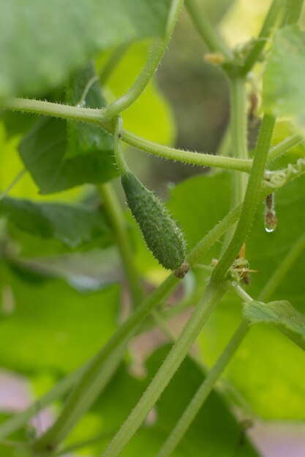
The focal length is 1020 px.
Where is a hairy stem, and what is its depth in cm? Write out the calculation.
Location: (249, 199)
Opposite edges: (221, 281), (273, 117)
Size in pixels = √((273 - 221)² + (281 - 117)²) = 172 px
Real size ≈ 7.9 cm
Depth = focal length × real size / size in pixels = 1020 × 7.9 / 172 = 46.8 cm
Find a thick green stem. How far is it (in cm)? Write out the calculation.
Location: (238, 143)
Opposite edges: (223, 251), (239, 76)
Size in pixels = √((239 - 223)² + (251 - 76)²) = 176 px
Real size ≈ 9.9 cm
Depth = focal length × real size / size in pixels = 1020 × 9.9 / 176 = 57.4 cm
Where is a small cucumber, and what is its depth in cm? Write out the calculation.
Location: (154, 223)
Opposite edges: (126, 173), (179, 266)
Size in pixels = √((179 - 126)² + (266 - 173)²) = 107 px
Real size ≈ 4.9 cm
Depth = focal length × real size / size in pixels = 1020 × 4.9 / 107 = 46.7 cm
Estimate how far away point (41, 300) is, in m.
0.820
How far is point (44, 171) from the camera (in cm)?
58.7
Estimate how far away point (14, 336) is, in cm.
82.6
